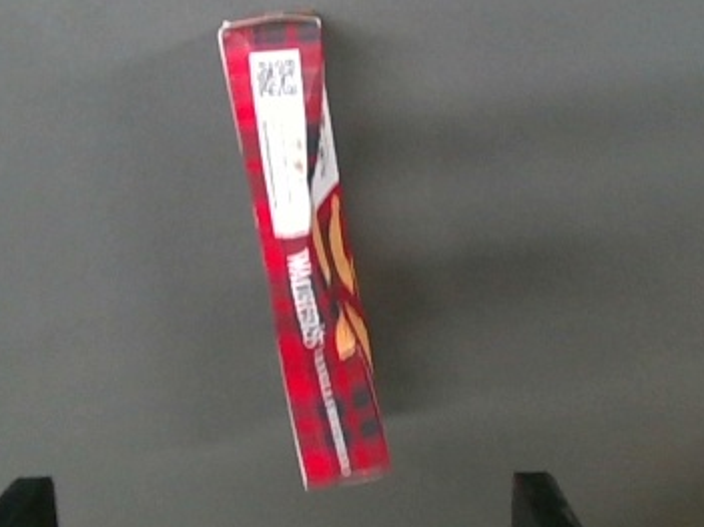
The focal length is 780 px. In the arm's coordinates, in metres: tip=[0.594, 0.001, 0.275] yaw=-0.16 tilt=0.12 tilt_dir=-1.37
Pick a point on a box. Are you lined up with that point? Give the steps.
Box: at (311, 279)
Where the gripper would land: (288, 249)
Offset right in the picture ≈ 0.009 m
Offset up in the picture ≈ -0.014 m
Picture right, in the arm's axes = (cos(yaw), sin(yaw)) = (cos(-0.16), sin(-0.16)) = (0.987, -0.159)
Picture up, in the arm's axes = (-sin(yaw), cos(yaw)) = (0.159, 0.987)
Move = offset right × picture right + offset up × picture up = 0.009 × (0.987, -0.159) + (-0.014) × (0.159, 0.987) = (0.007, -0.015) m
New position = tip + move = (0.594, 0.001) + (0.007, -0.015) = (0.601, -0.014) m
Length of the move = √(0.007² + (-0.015)²) = 0.017 m
Lined up (within 0.02 m)? 0.017 < 0.02, so yes
